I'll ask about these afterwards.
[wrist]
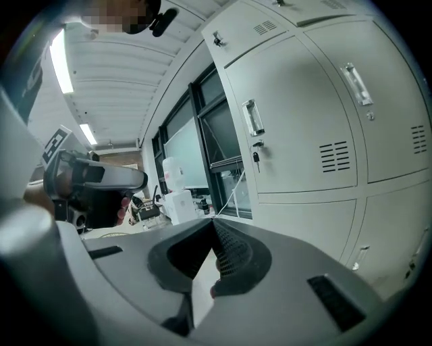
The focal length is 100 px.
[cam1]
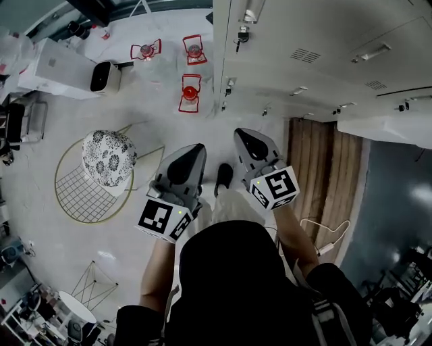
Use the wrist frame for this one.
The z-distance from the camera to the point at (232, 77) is 0.27m.
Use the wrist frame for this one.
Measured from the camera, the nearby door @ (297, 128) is 0.19m away.
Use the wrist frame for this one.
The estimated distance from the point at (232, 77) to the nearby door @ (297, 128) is 0.26m.
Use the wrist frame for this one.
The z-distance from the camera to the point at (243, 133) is 0.29m.
